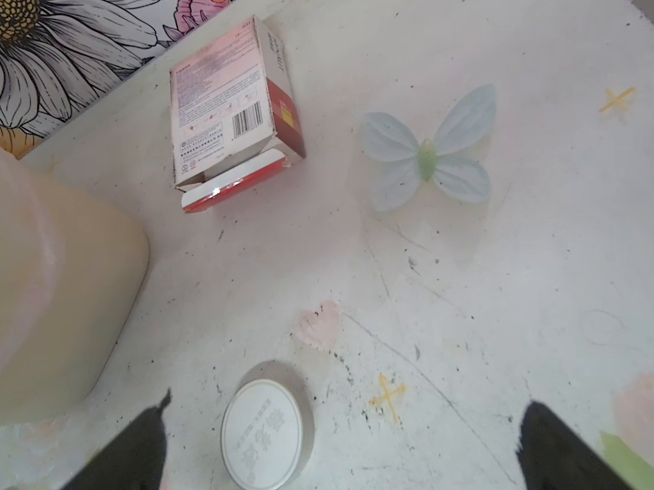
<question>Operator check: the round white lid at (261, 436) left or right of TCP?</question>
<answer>left</answer>
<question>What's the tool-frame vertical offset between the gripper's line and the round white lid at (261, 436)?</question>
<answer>down by 164 mm</answer>
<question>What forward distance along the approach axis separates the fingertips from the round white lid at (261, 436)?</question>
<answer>108 mm</answer>
